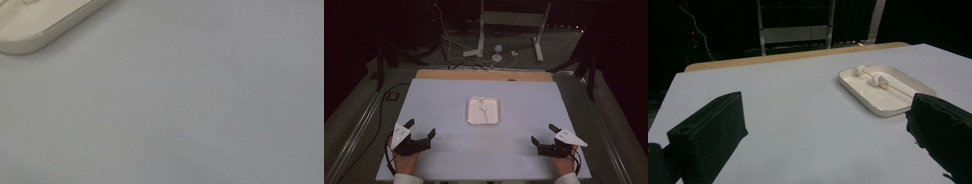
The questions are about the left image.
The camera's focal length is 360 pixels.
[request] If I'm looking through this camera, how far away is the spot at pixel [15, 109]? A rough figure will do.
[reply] 22 cm.
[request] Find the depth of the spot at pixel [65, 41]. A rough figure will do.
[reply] 28 cm.
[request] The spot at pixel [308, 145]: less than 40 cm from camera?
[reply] Yep.
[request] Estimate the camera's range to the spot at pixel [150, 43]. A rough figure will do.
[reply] 29 cm.
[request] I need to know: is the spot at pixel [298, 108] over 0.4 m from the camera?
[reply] Nope.
